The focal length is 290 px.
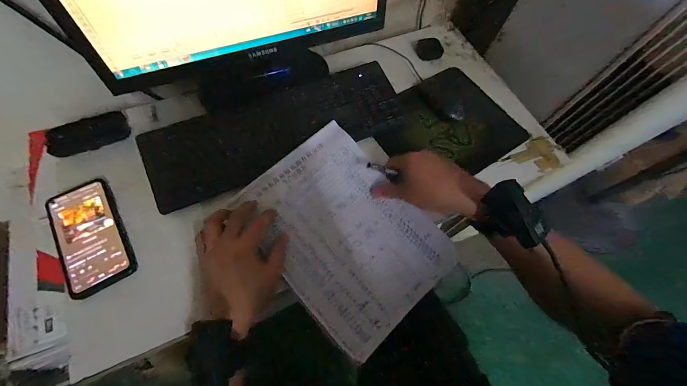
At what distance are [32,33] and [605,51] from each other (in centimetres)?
86.6

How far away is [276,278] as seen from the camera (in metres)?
0.389

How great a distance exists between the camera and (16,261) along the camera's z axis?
0.499 metres

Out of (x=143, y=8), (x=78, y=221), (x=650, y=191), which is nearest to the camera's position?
(x=143, y=8)

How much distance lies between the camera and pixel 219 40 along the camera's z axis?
1.376ft

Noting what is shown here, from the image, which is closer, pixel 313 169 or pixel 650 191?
pixel 313 169

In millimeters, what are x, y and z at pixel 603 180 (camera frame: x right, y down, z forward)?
(981, -49, 1092)

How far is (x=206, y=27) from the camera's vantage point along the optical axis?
40.4 centimetres

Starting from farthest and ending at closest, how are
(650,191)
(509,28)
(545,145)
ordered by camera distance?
(650,191) > (509,28) > (545,145)

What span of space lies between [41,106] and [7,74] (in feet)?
0.155

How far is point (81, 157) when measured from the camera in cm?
45.3

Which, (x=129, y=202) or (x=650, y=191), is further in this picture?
(x=650, y=191)

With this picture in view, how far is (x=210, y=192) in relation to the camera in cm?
44.8

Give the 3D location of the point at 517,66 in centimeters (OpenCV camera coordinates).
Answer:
(37.5, -27.2, 62.3)

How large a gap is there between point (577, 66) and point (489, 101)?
162 mm

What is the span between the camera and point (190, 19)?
391mm

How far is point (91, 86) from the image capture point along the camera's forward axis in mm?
465

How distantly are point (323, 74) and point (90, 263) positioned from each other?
0.467 meters

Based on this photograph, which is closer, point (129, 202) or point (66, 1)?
point (66, 1)

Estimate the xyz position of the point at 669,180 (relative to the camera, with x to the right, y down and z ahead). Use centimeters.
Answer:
(107.0, -4.0, 95.1)

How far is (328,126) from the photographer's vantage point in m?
0.478

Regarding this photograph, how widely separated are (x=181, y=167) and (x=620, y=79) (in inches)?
28.59

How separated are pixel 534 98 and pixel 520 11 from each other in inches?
6.90
